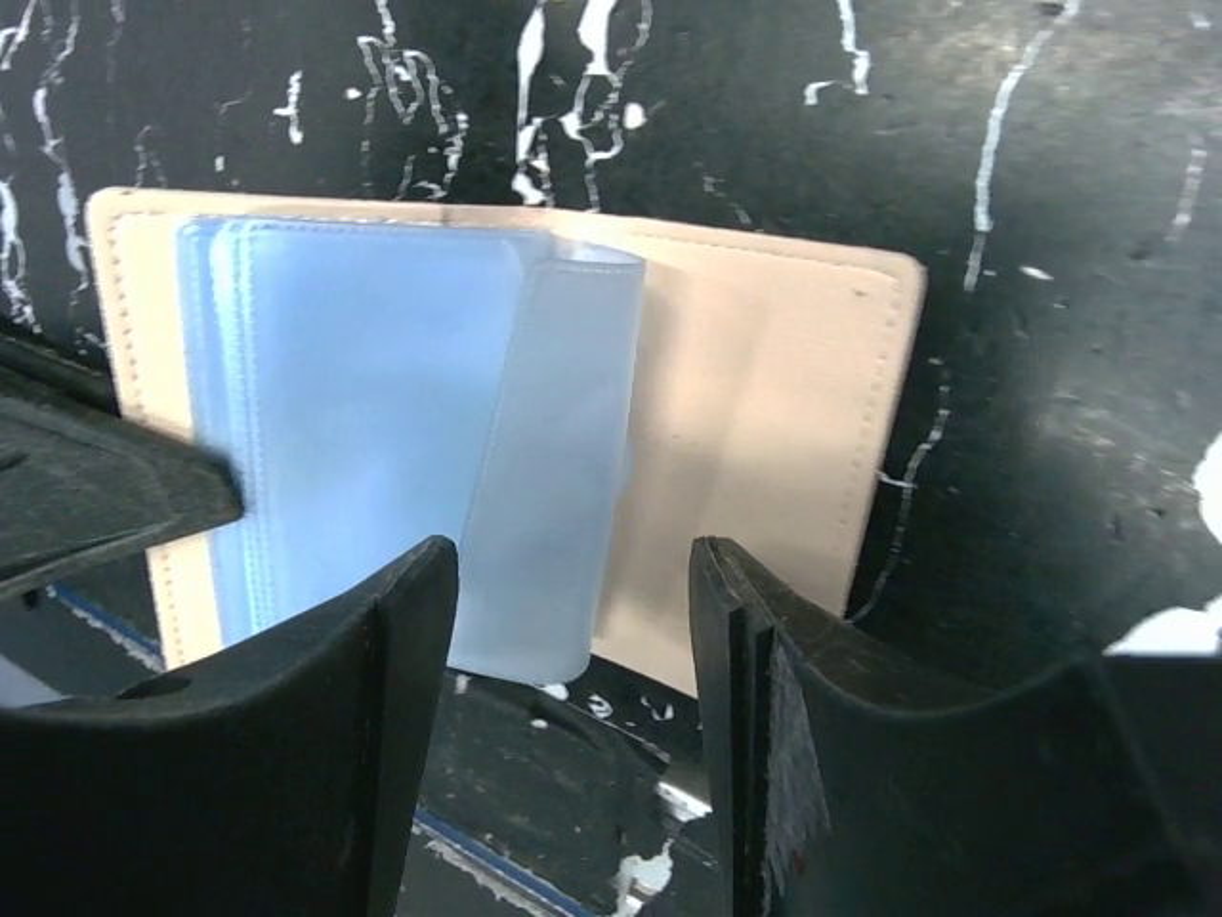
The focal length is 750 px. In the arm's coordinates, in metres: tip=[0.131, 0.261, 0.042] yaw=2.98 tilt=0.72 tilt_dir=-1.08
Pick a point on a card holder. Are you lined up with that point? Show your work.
Card holder: at (401, 383)
Where the gripper would land if it went straight down: (611, 519)
Error right in the picture ≈ -0.030 m
Error up in the picture ≈ 0.033 m
Picture right, in the arm's axes = (cos(yaw), sin(yaw)) = (cos(2.98), sin(2.98)) = (-0.987, 0.161)
Picture up, in the arm's axes = (-sin(yaw), cos(yaw)) = (-0.161, -0.987)
Move = error right × picture right + error up × picture up = -0.030 × (-0.987, 0.161) + 0.033 × (-0.161, -0.987) = (0.024, -0.037) m
Target = tip + move = (0.131, 0.261) + (0.024, -0.037) = (0.155, 0.224) m
Length of the move = √(0.024² + (-0.037)²) = 0.044 m
Lined up (within 0.02 m)? 0.044 ≥ 0.02, so no
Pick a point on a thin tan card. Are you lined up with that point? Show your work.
Thin tan card: at (774, 339)
Where the gripper would land if it went straight down: (611, 519)
Error right in the picture ≈ 0.030 m
Error up in the picture ≈ 0.040 m
Picture right, in the arm's axes = (cos(yaw), sin(yaw)) = (cos(2.98), sin(2.98)) = (-0.987, 0.161)
Picture up, in the arm's axes = (-sin(yaw), cos(yaw)) = (-0.161, -0.987)
Move = error right × picture right + error up × picture up = 0.030 × (-0.987, 0.161) + 0.040 × (-0.161, -0.987) = (-0.036, -0.035) m
Target = tip + move = (0.131, 0.261) + (-0.036, -0.035) = (0.095, 0.226) m
Length of the move = √((-0.036)² + (-0.035)²) = 0.050 m
Lined up (within 0.02 m)? 0.050 ≥ 0.02, so no
